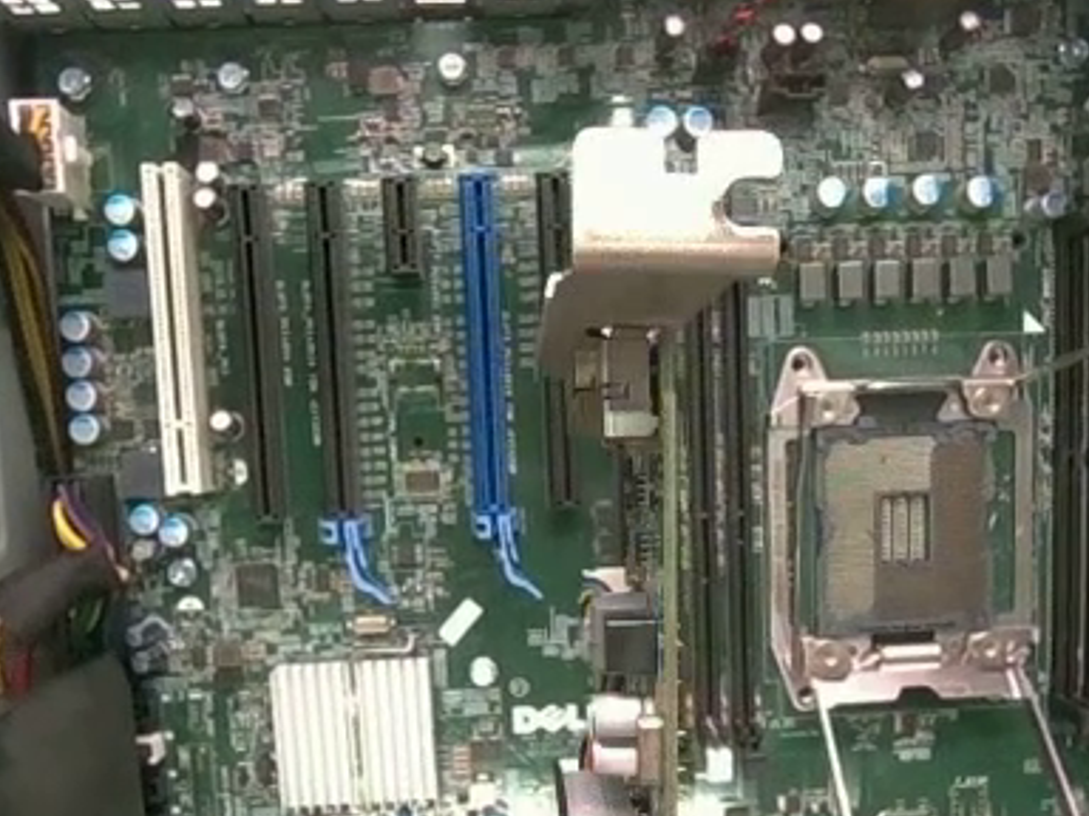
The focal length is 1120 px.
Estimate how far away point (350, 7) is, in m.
0.288
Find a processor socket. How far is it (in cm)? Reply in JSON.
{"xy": [900, 477], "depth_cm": 31.4}
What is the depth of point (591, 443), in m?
0.310
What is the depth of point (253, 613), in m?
0.313
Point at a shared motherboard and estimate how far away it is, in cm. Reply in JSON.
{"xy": [375, 511], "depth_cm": 31.1}
